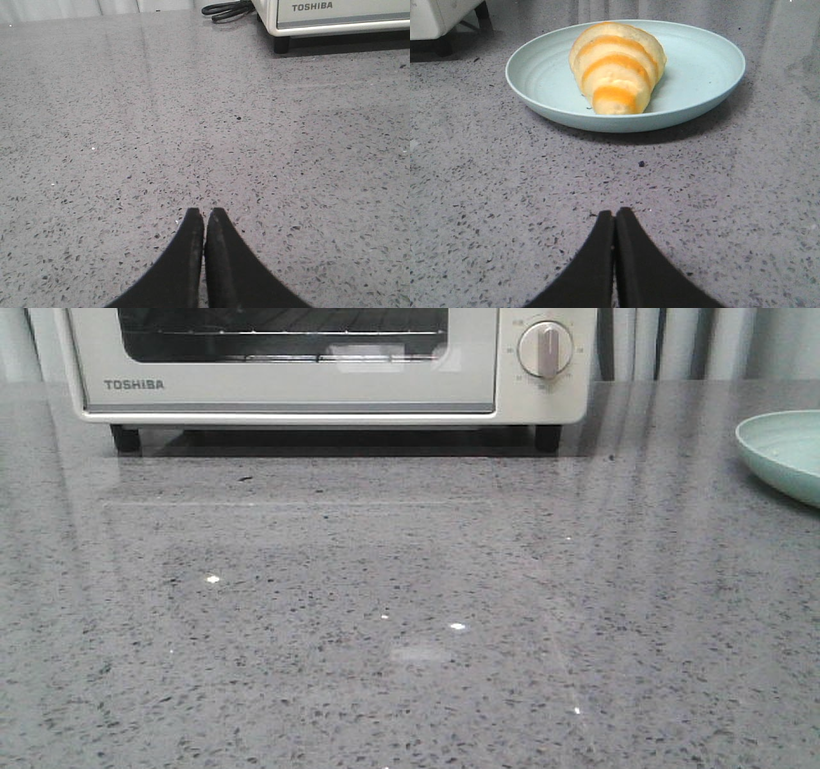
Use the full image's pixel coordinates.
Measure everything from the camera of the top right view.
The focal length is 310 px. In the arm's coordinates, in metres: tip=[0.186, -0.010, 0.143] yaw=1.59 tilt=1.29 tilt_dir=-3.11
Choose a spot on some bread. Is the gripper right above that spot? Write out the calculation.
Bread: pixel (616, 66)
Spot straight below the gripper: (625, 286)
Gap right in the picture ≈ 0.003 m
Gap up in the picture ≈ 0.146 m
Picture right, in the arm's axes = (cos(yaw), sin(yaw)) = (cos(1.59), sin(1.59)) = (-0.019, 1.000)
Picture up, in the arm's axes = (-sin(yaw), cos(yaw)) = (-1.000, -0.019)
Move = gap right × picture right + gap up × picture up = 0.003 × (-0.019, 1.000) + 0.146 × (-1.000, -0.019) = (-0.146, 0.000) m
New position = tip + move = (0.186, -0.010) + (-0.146, 0.000) = (0.040, -0.010) m
Length of the move = √((-0.146)² + 0.000²) = 0.146 m
Lined up (within 0.02 m)? 0.146 ≥ 0.02, so no
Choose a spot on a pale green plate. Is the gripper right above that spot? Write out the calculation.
Pale green plate: pixel (697, 70)
Spot straight below the gripper: (625, 286)
Gap right in the picture ≈ 0.079 m
Gap up in the picture ≈ 0.205 m
Picture right, in the arm's axes = (cos(yaw), sin(yaw)) = (cos(1.59), sin(1.59)) = (-0.019, 1.000)
Picture up, in the arm's axes = (-sin(yaw), cos(yaw)) = (-1.000, -0.019)
Move = gap right × picture right + gap up × picture up = 0.079 × (-0.019, 1.000) + 0.205 × (-1.000, -0.019) = (-0.207, 0.075) m
New position = tip + move = (0.186, -0.010) + (-0.207, 0.075) = (-0.021, 0.065) m
Length of the move = √((-0.207)² + 0.075²) = 0.220 m
Lined up (within 0.02 m)? 0.220 ≥ 0.02, so no
